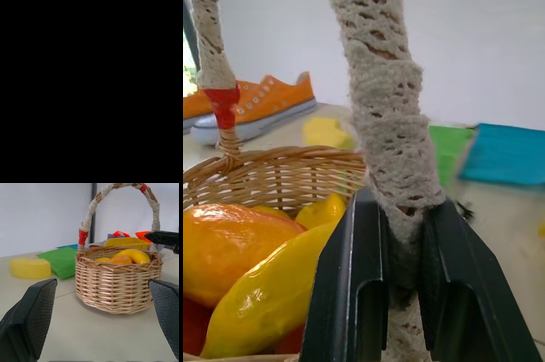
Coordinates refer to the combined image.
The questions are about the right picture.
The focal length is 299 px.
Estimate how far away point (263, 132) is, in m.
0.605
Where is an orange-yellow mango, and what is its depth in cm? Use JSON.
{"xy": [218, 249], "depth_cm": 18.9}
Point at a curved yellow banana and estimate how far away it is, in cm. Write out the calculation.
Location: (271, 295)
Opposite edges: (253, 266), (300, 327)
Apparent span = sqrt((300 - 253)**2 + (327 - 266)**2) = 77 px
Real span ~ 4.0 cm
Depth = focal length * real span / apparent span = 299 * 4.0 / 77 = 15.5 cm
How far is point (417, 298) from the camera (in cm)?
7.3
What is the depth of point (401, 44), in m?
0.069
